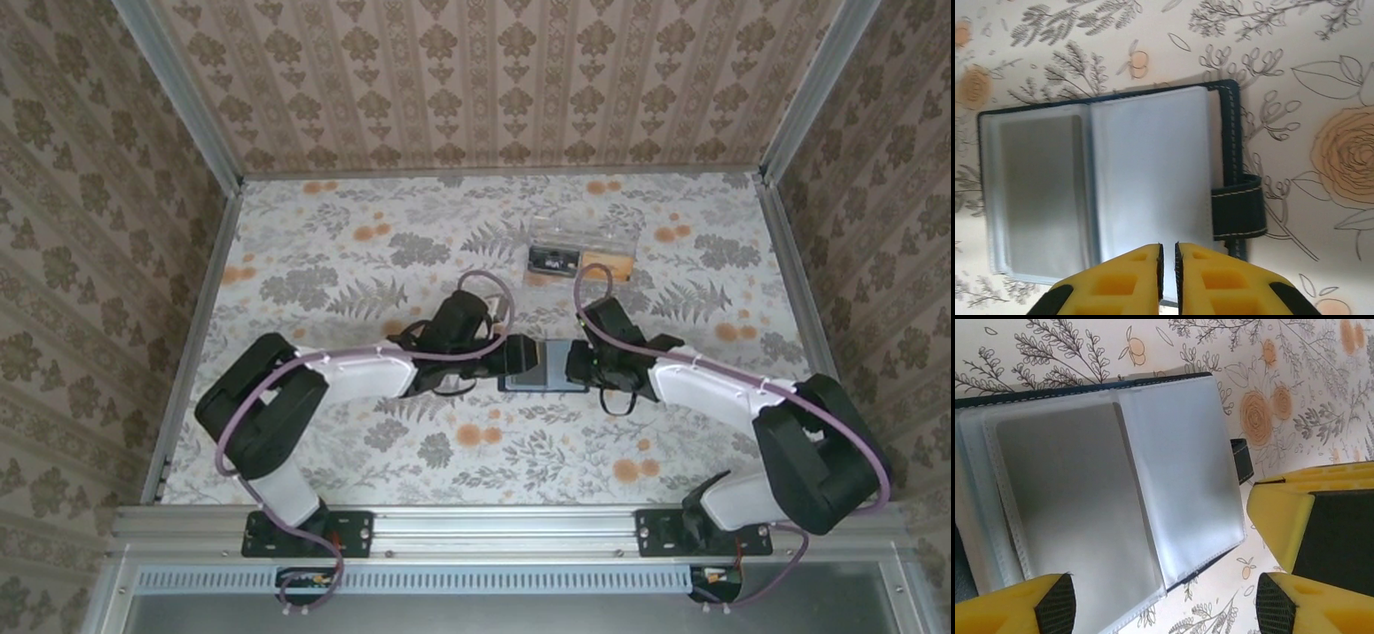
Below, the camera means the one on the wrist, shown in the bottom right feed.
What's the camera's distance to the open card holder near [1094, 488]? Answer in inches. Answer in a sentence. The open card holder near [1094, 488] sits 5.4 in from the camera.
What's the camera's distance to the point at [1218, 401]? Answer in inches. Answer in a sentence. The point at [1218, 401] sits 7.8 in from the camera.
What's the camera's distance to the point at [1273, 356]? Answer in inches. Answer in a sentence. The point at [1273, 356] sits 10.2 in from the camera.
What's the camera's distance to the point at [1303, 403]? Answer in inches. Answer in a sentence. The point at [1303, 403] sits 11.4 in from the camera.
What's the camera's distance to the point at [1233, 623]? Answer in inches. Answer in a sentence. The point at [1233, 623] sits 8.4 in from the camera.
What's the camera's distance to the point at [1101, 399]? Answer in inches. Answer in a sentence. The point at [1101, 399] sits 5.6 in from the camera.
